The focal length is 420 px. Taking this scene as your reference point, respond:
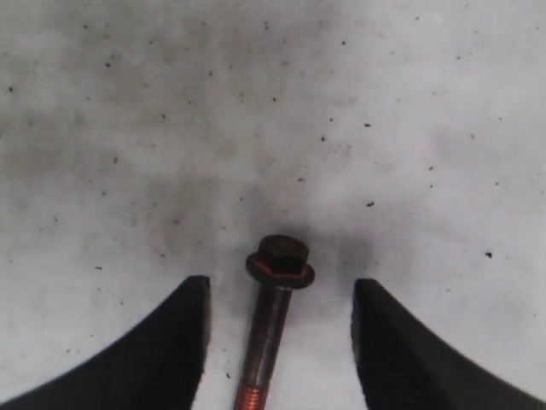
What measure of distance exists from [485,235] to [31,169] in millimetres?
145

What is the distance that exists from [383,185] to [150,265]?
0.08 m

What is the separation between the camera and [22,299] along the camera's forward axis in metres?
0.14

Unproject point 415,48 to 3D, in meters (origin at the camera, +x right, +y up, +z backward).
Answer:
(0.041, 0.040, -0.123)

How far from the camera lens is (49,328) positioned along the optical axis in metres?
0.14

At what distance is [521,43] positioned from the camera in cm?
12.3

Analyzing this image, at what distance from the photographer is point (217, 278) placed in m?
0.14

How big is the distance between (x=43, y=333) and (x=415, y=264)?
0.13 meters

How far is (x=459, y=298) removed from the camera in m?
0.14

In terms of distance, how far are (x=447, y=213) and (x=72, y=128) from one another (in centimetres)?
11.9

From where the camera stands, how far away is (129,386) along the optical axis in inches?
2.58

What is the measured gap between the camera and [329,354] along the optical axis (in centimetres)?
14.6

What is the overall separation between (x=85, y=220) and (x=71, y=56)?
0.165 ft

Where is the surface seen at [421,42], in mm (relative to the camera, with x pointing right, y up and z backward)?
(43, 42, -123)

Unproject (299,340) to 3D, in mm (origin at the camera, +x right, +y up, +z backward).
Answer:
(9, -52, -144)

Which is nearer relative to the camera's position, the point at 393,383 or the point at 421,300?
the point at 393,383

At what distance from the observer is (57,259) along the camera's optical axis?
139mm

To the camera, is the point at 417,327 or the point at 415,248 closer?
the point at 417,327

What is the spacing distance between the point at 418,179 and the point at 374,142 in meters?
0.02

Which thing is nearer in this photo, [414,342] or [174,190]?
[414,342]

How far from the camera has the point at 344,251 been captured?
0.450ft
